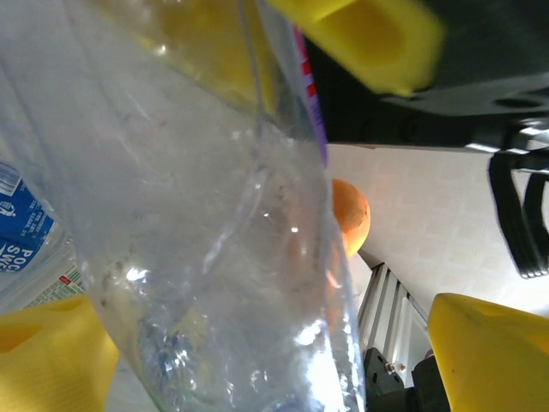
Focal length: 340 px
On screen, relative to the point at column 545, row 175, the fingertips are lower.
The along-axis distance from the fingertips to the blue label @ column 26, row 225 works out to 9.2 centimetres.
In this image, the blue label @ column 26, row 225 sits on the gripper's left.
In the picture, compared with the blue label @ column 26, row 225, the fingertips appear lower.
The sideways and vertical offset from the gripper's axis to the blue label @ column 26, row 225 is 14.7 centimetres left and 3.3 centimetres down.
